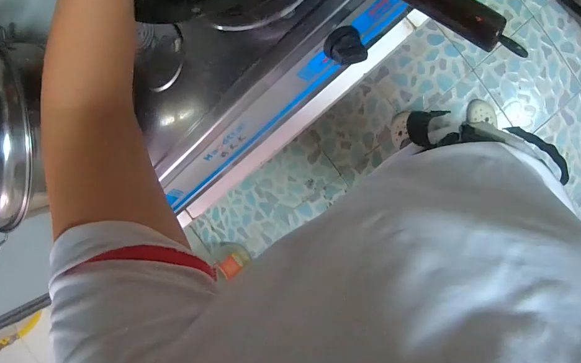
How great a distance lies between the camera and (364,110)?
4.309 ft

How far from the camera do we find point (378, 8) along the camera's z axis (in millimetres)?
431

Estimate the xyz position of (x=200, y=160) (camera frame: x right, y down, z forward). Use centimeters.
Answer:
(-13.3, -3.0, 56.1)

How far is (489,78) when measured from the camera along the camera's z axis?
43.46 inches

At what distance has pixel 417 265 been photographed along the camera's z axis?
0.216 metres

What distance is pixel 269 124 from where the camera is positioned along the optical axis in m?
0.547

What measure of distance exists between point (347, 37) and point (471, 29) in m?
0.217

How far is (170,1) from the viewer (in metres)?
0.431

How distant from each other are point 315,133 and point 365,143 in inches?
7.29

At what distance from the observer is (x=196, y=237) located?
5.279 feet

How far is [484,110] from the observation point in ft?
3.656

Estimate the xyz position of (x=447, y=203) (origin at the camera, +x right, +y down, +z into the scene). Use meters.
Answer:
(0.114, 0.018, 0.261)

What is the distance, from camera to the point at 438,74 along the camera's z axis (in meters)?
1.157

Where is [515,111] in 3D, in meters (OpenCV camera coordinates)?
(0.750, -0.208, 1.097)
